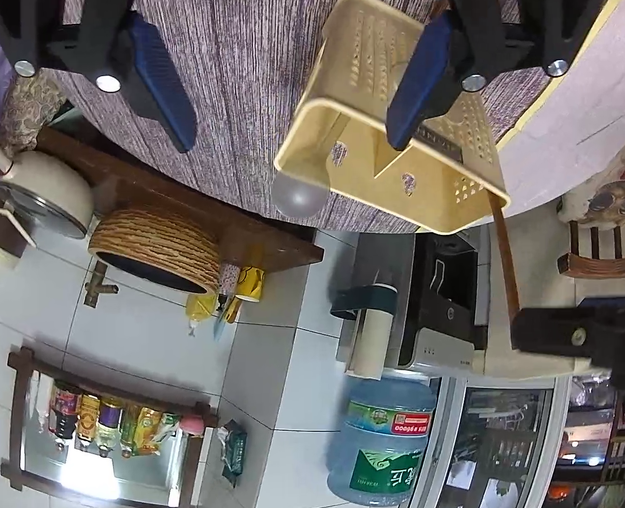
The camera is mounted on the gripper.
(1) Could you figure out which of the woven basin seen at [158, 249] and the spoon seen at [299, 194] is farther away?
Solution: I think the woven basin.
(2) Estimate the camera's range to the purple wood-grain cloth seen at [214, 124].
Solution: Somewhere near 38.5 centimeters.
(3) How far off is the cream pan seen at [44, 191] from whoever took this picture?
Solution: I'd estimate 46.8 centimeters.
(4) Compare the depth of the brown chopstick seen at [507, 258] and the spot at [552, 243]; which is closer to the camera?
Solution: Should be the brown chopstick seen at [507, 258].
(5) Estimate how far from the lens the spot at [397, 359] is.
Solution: The spot at [397, 359] sits about 73.0 centimeters away.
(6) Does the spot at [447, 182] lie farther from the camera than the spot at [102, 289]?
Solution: No.
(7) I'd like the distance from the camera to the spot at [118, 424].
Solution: That's 78.1 centimeters.
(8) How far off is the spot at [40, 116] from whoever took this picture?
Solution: That's 45.9 centimeters.
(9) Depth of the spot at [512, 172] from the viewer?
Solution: 35.2 centimeters from the camera.
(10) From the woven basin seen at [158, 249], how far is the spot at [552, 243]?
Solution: It comes to 107.4 centimeters.
